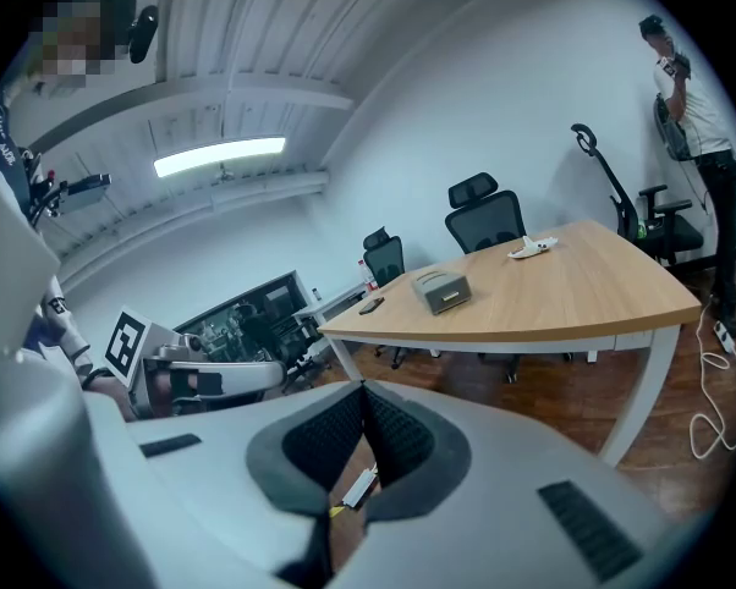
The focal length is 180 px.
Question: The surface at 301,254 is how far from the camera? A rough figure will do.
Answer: Close to 2.87 metres.

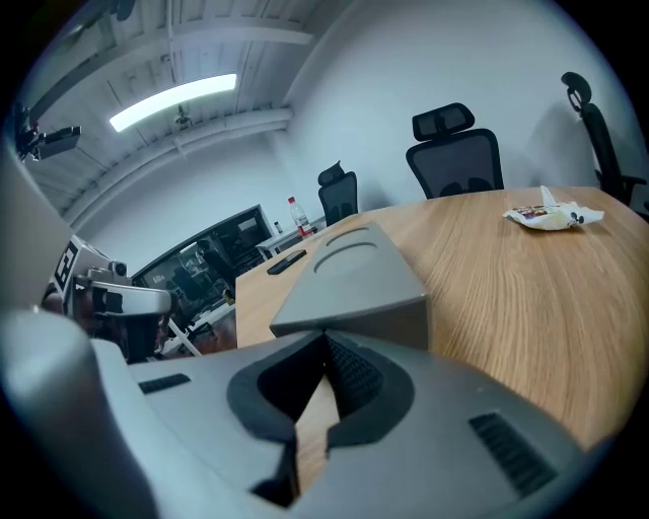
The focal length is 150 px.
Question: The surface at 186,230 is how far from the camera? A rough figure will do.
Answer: Close to 1.88 metres.

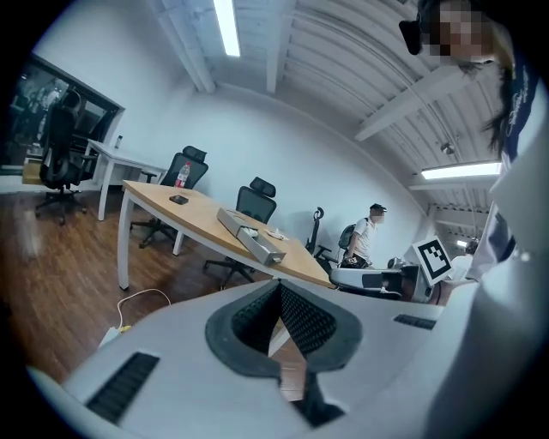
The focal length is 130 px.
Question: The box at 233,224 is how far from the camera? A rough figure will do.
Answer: Close to 0.59 metres.

